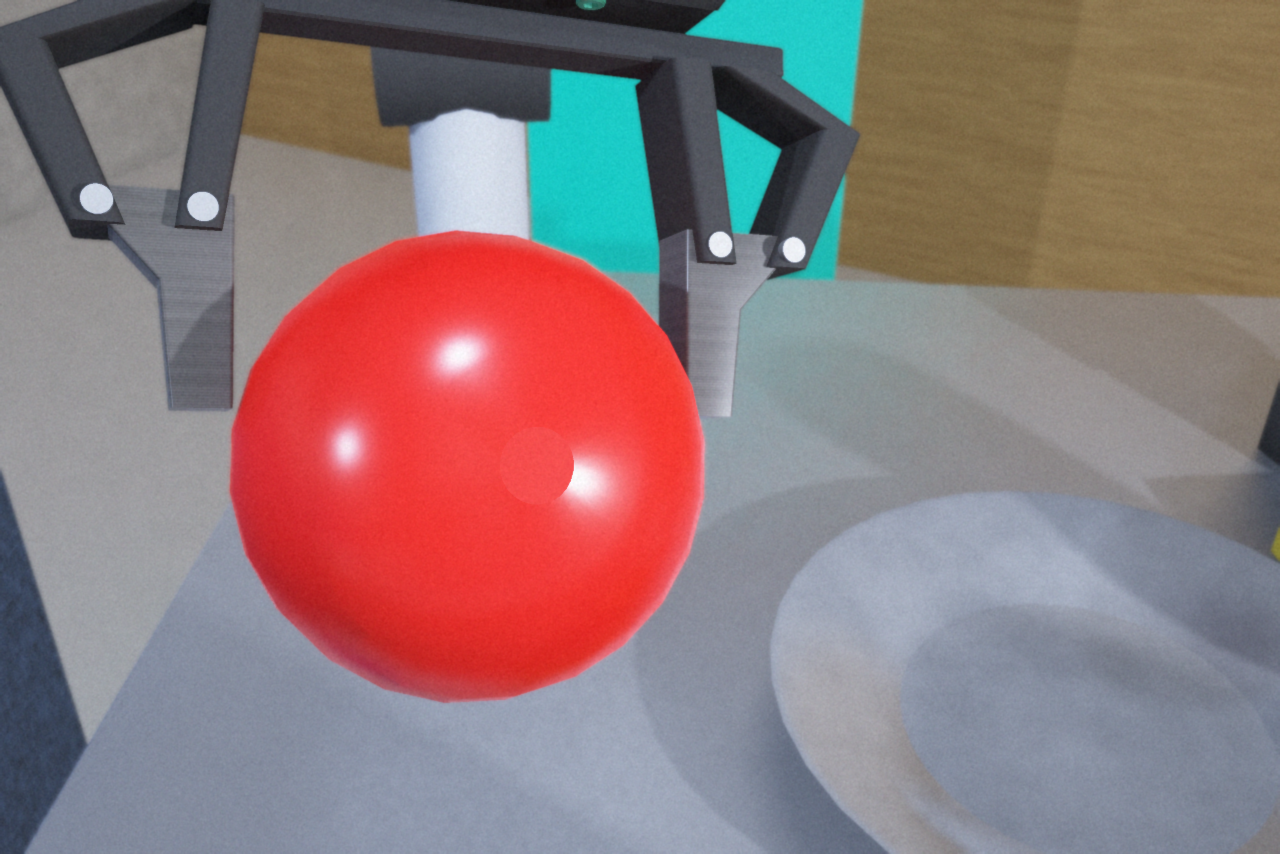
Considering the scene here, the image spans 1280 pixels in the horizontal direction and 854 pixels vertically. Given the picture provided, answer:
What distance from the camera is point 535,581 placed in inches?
7.17

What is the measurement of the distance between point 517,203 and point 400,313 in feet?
1.338

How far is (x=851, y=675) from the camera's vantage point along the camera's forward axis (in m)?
0.435

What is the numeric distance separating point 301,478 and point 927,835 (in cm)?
25.9

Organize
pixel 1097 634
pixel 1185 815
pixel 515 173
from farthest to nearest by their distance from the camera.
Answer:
1. pixel 515 173
2. pixel 1097 634
3. pixel 1185 815

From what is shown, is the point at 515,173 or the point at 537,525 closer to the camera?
the point at 537,525

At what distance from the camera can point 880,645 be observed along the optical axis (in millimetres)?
452

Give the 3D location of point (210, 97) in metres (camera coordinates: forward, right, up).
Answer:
(0.195, -0.066, 0.051)

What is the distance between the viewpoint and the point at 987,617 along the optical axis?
1.547 feet

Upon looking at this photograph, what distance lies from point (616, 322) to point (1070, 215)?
8.668ft

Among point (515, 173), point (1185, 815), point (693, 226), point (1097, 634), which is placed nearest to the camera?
point (693, 226)

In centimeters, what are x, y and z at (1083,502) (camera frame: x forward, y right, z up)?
(50.1, 17.6, -3.0)

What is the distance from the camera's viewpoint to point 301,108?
350.5cm

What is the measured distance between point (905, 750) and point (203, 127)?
30.8 cm

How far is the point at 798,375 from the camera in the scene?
2.072 ft

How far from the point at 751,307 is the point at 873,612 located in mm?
269

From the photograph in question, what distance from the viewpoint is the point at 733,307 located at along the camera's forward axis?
0.758 ft

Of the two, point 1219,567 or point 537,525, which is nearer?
point 537,525

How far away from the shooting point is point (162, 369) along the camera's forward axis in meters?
2.503

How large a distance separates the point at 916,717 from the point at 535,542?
0.282 metres

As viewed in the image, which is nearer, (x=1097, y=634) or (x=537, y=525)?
(x=537, y=525)

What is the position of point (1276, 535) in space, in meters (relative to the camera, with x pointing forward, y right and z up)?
(0.507, 0.256, -0.044)

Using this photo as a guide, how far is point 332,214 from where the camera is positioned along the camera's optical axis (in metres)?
3.171
